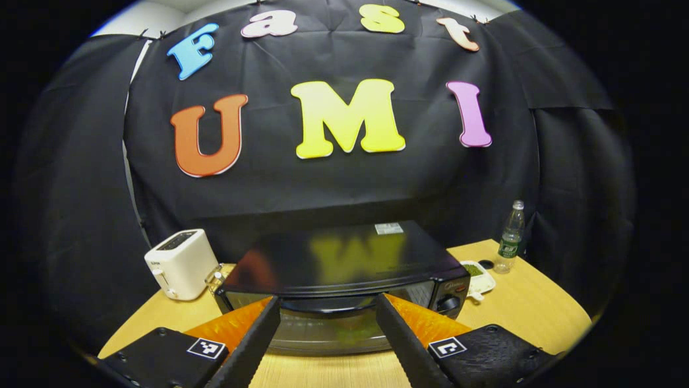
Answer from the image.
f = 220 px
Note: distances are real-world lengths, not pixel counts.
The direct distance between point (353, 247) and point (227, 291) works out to 18.8 cm.
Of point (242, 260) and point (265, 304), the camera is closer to point (265, 304).
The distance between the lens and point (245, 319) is 9.2 cm.
